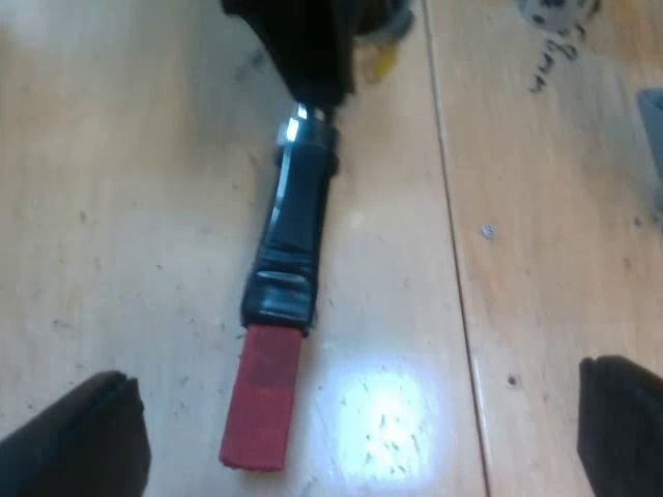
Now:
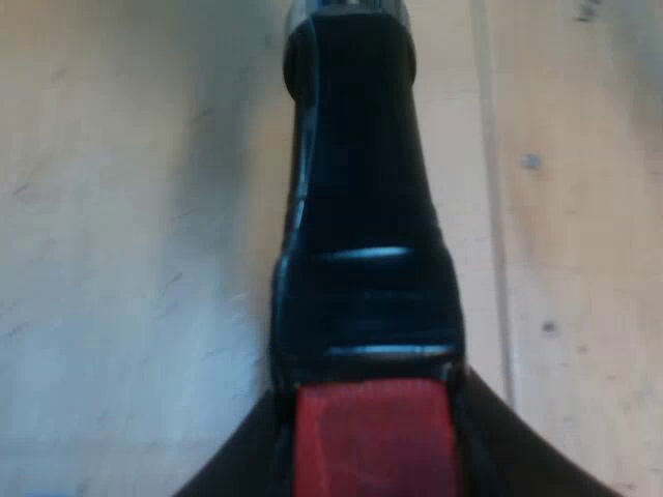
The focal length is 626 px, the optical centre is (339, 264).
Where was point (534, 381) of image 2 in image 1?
[501, 431]
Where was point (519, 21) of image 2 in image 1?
[468, 103]
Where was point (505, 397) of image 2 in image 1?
[475, 447]
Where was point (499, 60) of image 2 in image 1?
[452, 142]
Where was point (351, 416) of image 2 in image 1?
moved
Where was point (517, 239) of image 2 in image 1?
[478, 303]
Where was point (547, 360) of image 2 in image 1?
[512, 411]
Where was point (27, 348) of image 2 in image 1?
hidden
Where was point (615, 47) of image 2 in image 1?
[560, 112]
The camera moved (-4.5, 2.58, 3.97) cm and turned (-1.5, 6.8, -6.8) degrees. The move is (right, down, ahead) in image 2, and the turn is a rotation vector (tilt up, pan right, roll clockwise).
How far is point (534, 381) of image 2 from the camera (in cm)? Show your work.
In image 1: (501, 431)
Lens distortion: small
With the camera's turn undone = (501, 431) rotated by (1.5, -6.8, 6.8) degrees = (404, 423)
Disparity in x = 404 - 534 = -130 px
Pixels from centre = 404 - 339 = 65 px
Depth = (focal length * move right - pixels from centre * move ahead) / disparity = (626 * (-4.5) - 65 * 3.97) / (-130) = (-2817 - 258.05) / (-130) = -3075.05 / (-130) = 23.7 cm
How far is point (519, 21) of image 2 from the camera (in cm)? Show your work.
In image 1: (468, 103)
Lens distortion: small
With the camera's turn undone = (468, 103) rotated by (1.5, -6.8, 6.8) degrees = (412, 101)
Disparity in x = 412 - 519 = -107 px
Pixels from centre = 412 - 339 = 73 px
Depth = (focal length * move right - pixels from centre * move ahead) / disparity = (626 * (-4.5) - 73 * 3.97) / (-107) = (-2817 - 289.81) / (-107) = -3106.81 / (-107) = 29.0 cm
